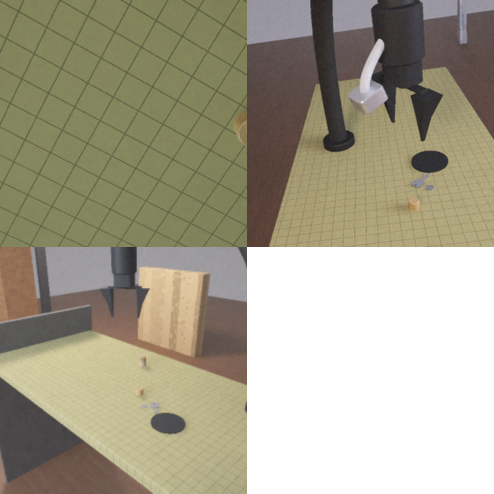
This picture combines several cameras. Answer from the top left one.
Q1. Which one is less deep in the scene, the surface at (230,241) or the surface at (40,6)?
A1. The surface at (40,6).

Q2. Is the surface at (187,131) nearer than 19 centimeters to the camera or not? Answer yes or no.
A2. No.

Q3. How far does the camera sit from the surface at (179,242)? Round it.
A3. 35 centimeters.

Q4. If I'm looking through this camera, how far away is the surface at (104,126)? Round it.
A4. 32 centimeters.

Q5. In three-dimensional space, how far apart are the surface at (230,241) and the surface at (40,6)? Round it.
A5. 25 centimeters.

